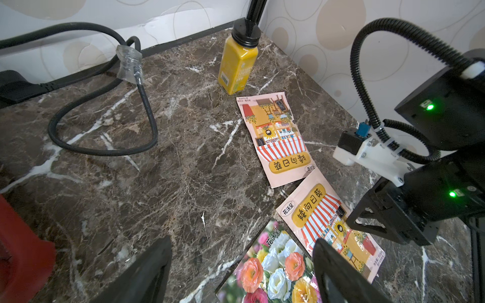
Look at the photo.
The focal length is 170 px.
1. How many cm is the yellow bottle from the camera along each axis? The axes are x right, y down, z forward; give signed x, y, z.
-0.1, -13.8, 25.8
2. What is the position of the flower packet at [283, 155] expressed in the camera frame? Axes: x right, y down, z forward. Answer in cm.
7.7, 0.7, 30.4
